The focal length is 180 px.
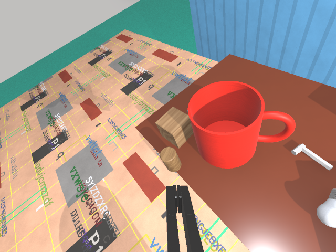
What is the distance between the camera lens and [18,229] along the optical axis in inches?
11.29

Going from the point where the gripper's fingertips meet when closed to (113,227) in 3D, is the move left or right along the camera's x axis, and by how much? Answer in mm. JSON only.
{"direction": "left", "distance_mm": 83}

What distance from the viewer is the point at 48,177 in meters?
0.337

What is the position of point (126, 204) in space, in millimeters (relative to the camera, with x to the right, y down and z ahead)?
(-62, 117, 263)

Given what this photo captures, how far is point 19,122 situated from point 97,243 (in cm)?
43.7

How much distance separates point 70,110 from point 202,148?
1.219 ft

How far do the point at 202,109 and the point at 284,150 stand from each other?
127mm

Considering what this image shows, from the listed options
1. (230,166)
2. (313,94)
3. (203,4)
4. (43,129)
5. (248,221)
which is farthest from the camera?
(203,4)

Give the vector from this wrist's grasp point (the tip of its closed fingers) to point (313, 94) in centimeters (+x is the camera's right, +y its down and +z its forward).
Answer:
(23.3, -10.4, 15.0)

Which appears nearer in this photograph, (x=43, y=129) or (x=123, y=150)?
(x=123, y=150)

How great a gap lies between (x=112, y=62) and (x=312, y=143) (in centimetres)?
53.3

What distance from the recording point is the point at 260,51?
0.711 meters

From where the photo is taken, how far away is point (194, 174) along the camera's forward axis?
0.858ft

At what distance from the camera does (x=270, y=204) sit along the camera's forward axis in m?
0.213

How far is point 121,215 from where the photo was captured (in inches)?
10.03

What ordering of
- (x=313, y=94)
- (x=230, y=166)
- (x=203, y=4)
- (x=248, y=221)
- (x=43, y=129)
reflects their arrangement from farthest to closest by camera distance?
(x=203, y=4)
(x=43, y=129)
(x=313, y=94)
(x=230, y=166)
(x=248, y=221)

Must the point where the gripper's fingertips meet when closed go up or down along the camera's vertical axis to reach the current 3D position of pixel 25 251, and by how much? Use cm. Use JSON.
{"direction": "down", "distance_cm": 13.4}

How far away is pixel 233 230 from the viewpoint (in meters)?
0.207

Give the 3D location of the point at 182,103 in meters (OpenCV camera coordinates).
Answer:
(0.029, -0.045, 0.357)

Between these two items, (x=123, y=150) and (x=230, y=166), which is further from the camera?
(x=123, y=150)

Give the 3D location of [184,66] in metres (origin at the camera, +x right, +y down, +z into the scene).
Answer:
(0.041, -0.147, 0.434)

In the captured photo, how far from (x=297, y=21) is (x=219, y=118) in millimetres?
511

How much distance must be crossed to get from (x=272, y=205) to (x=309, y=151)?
0.293ft

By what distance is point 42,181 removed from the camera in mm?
335

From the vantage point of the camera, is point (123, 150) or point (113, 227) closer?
point (113, 227)

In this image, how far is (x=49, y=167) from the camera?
352 millimetres

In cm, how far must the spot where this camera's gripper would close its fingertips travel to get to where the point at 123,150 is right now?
20.9
